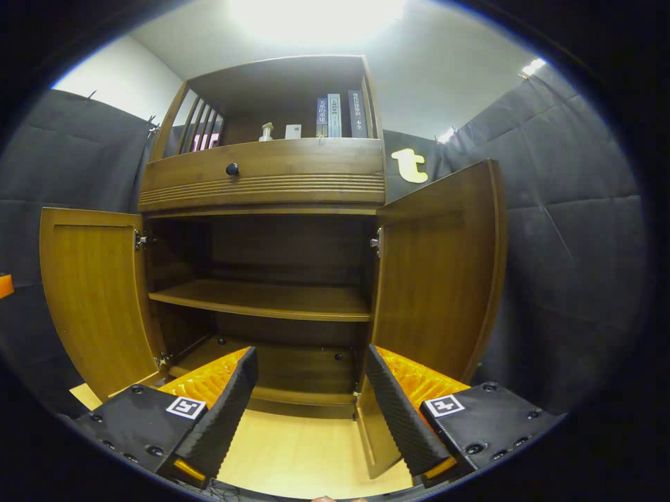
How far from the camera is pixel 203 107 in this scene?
57.9 centimetres

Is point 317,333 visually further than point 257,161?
Yes

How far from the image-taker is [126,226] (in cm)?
33.8

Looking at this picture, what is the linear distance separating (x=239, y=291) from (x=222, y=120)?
840 mm

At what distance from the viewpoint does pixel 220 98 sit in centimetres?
59.4

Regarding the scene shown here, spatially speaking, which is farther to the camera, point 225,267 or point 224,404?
point 225,267

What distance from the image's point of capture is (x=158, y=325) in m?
0.447

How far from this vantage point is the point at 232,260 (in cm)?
77.6

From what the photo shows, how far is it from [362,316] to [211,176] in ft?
1.438

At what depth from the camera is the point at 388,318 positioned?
1.096 feet

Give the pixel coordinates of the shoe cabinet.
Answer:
(268, 279)

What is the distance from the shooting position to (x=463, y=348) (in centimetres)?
13.7

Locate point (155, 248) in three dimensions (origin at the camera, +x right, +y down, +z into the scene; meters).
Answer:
(-0.468, -0.011, 0.453)

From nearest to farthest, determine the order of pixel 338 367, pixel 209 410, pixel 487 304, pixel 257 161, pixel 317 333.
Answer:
pixel 209 410
pixel 487 304
pixel 257 161
pixel 338 367
pixel 317 333

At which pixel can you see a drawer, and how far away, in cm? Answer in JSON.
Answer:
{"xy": [260, 174], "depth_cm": 38.8}

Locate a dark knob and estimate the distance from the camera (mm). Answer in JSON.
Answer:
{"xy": [231, 169], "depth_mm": 374}

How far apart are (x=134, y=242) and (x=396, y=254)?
0.556 m

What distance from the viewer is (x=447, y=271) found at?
0.179m

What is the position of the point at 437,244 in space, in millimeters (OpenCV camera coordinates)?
(98, -7, 197)

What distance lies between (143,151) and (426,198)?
1477 mm
